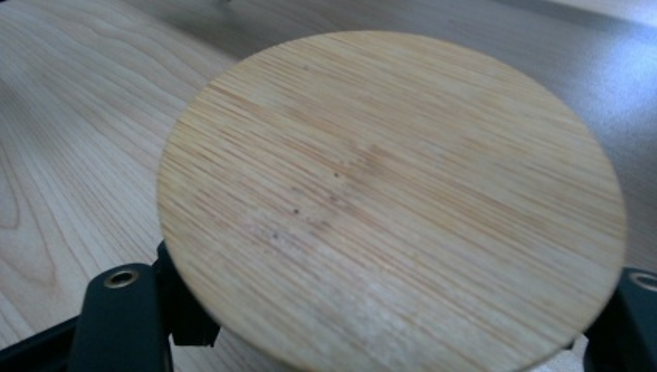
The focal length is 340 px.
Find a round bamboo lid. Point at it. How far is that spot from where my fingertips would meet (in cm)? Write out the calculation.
Where the fingertips would meet: pixel (354, 206), depth ≈ 11.2 cm
Round bamboo lid: pixel (391, 203), depth ≈ 6.8 cm
Forward = object depth - fingertip depth = 6.8 - 11.2 = -4.4 cm
Right of the fingertips ≈ 0.4 cm
Down from the fingertips ≈ -0.3 cm
Total distance = √(forward² + right² + down²) = √((-4.4)² + 0.4² + (-0.3)²) = 4.4 cm
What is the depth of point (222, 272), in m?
0.061
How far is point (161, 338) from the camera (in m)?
0.058
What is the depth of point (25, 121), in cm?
20.8
